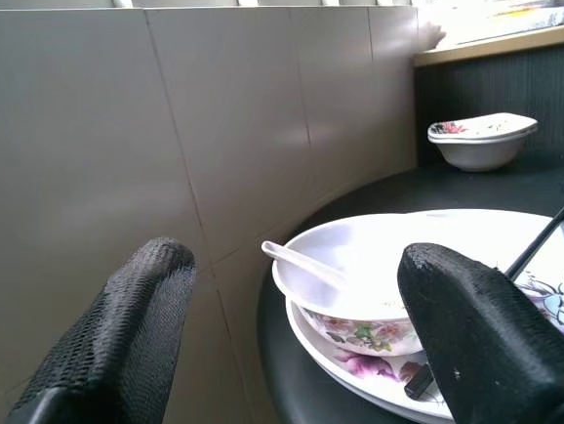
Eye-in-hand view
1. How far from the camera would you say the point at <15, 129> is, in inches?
10.1 in.
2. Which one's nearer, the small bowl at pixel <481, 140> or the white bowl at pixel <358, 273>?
The white bowl.
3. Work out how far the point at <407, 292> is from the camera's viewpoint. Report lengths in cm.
10.0 cm.
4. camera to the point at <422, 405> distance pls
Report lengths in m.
0.180 m.
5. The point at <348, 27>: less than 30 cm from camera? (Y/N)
N.
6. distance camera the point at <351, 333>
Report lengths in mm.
215 mm.
